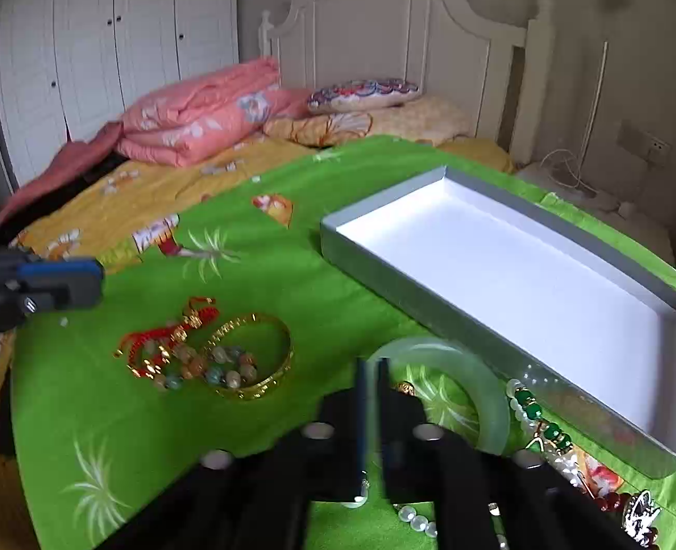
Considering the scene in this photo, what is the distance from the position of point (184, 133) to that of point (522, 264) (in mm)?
986

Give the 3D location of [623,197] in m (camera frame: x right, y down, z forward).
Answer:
(0.866, -0.259, 0.670)

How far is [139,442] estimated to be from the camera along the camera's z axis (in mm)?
138

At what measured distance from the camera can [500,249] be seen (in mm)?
247

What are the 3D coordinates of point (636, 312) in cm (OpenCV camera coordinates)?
(25.2, 2.8, 18.2)

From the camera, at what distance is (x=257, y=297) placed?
21.9 centimetres

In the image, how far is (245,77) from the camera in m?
0.97

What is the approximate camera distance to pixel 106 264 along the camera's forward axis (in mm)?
262

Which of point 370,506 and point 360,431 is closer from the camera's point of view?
point 360,431

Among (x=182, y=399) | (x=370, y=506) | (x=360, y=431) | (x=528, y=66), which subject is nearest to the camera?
(x=360, y=431)

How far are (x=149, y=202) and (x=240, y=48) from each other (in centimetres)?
169.4

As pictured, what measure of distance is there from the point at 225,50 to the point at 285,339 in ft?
7.62

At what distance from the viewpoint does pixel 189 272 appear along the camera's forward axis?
0.24 metres

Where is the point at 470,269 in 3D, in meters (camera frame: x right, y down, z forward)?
(0.100, -0.005, 0.229)

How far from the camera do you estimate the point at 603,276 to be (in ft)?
0.70

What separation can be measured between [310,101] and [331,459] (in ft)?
3.58

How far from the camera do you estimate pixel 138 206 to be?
2.442 ft

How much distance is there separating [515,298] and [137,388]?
26.5cm

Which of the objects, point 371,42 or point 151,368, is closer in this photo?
point 151,368

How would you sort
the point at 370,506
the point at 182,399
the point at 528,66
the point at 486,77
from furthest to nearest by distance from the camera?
the point at 486,77 > the point at 528,66 > the point at 182,399 > the point at 370,506

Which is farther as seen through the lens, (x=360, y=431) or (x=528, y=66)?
(x=528, y=66)

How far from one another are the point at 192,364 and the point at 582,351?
248 mm

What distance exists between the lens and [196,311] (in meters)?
0.21
